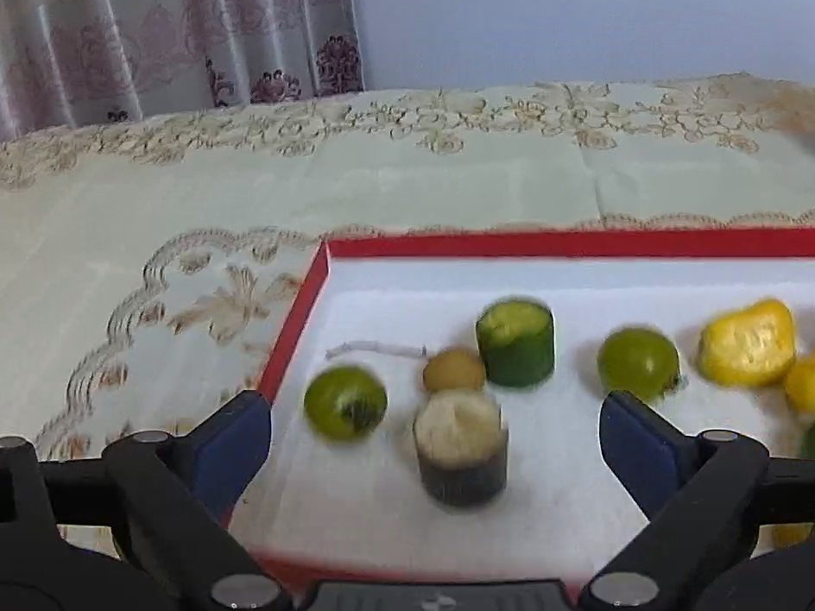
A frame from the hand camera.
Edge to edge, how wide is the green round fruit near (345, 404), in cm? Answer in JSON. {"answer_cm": 3.2}
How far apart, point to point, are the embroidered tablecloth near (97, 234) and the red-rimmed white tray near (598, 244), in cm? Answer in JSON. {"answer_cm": 34.9}
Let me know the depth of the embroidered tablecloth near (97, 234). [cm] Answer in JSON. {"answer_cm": 43.1}
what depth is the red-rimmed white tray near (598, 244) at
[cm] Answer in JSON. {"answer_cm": 32.7}
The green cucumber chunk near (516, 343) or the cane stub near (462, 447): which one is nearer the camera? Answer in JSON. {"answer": "cane stub"}
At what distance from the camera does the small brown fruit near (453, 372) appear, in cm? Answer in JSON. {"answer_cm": 26.7}
